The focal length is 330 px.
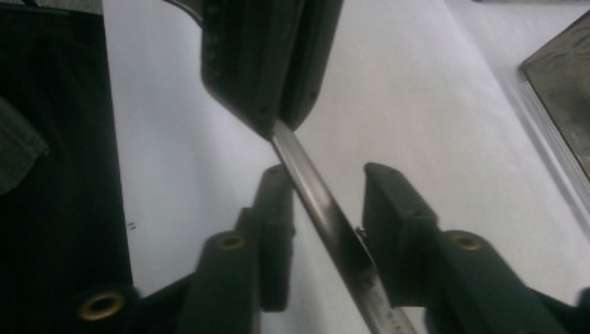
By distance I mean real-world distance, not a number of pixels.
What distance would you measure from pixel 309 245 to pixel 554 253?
13.7cm

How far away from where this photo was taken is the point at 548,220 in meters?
0.179

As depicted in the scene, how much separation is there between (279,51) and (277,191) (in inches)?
1.33

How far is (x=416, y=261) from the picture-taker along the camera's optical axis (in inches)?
2.80

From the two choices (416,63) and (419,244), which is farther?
(416,63)

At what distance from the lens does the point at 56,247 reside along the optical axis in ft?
0.533

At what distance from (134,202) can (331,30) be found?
0.321 ft

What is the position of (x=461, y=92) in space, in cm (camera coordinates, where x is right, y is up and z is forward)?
(10.3, 4.6, 20.0)

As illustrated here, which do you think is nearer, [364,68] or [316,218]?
[316,218]

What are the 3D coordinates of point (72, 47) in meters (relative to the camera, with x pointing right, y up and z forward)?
(-0.138, 0.075, 0.205)

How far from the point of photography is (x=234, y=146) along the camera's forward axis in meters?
0.148

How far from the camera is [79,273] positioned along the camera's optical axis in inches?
6.26

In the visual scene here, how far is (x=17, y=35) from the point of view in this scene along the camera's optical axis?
0.201m

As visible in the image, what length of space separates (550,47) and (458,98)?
0.226 ft

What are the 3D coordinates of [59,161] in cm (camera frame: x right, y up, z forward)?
(-12.5, 0.3, 17.5)

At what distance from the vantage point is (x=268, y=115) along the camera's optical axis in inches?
3.26

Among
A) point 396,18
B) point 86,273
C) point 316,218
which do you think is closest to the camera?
point 316,218

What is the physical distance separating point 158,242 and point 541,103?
0.242 meters

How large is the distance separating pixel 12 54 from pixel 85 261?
0.131 m

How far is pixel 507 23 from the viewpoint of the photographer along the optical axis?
0.792 feet

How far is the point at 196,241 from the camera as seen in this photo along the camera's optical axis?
0.421 ft

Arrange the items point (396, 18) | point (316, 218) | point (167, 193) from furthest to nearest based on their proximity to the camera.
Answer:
point (396, 18) > point (167, 193) > point (316, 218)

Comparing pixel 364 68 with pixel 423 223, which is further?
pixel 364 68
